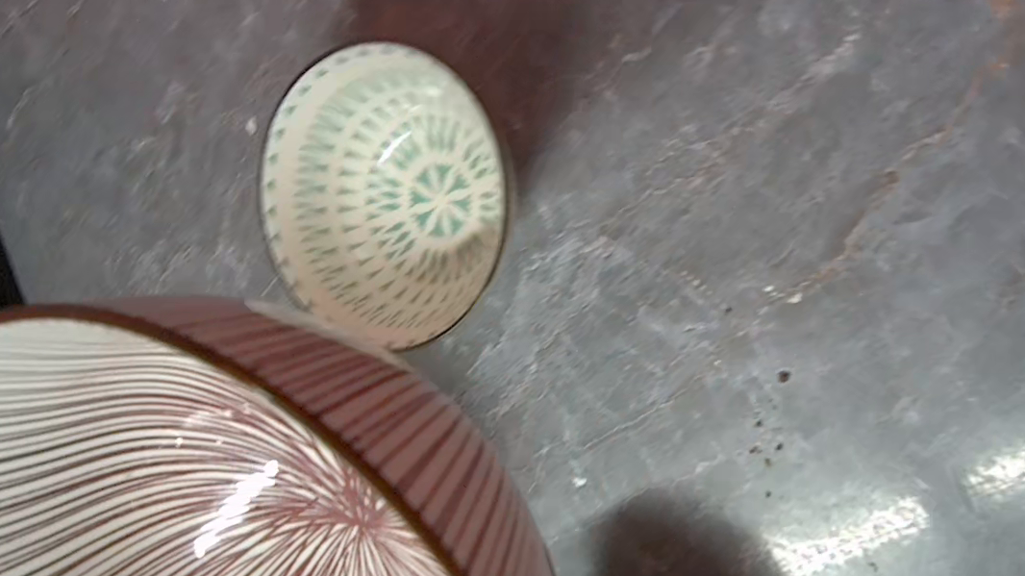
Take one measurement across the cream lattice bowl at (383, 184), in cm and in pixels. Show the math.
True span ≈ 10.8 cm
Opposite edges: (262, 196), (508, 196)
Span in pixels = 508 - 262 = 246 px
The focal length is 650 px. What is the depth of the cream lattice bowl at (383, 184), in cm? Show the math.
Depth = focal length · true span / span in pixels = 650 · 10.8 / 246 = 28.5 cm
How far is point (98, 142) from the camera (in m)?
0.391
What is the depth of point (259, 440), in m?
0.124
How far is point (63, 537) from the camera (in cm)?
11.7
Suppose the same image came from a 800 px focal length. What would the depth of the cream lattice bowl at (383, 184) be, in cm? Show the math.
Depth = focal length · true span / span in pixels = 800 · 10.8 / 246 = 35.1 cm
